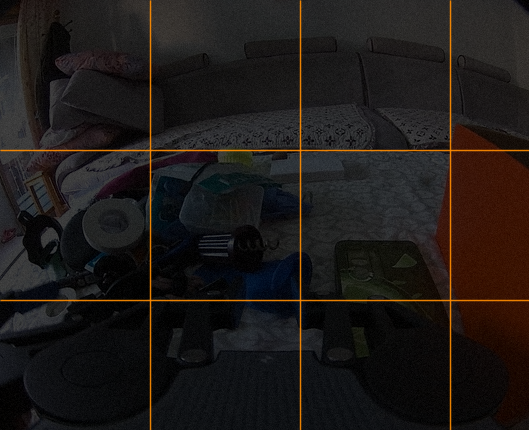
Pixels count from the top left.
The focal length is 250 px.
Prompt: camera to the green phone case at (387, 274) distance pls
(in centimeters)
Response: 13.0cm

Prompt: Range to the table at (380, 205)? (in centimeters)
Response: 20.4cm

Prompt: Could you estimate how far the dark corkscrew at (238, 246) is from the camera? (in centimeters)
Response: 14.3cm

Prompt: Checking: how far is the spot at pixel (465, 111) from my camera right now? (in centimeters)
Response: 90.8cm

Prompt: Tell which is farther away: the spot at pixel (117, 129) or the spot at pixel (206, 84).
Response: the spot at pixel (206, 84)

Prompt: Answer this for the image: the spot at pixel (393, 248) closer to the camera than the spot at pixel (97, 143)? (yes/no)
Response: yes

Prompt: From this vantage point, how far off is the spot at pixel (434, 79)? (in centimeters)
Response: 88.5cm

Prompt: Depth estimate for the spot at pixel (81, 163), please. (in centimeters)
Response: 78.3cm

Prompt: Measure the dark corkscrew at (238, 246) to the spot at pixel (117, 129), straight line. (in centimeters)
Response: 109.3cm

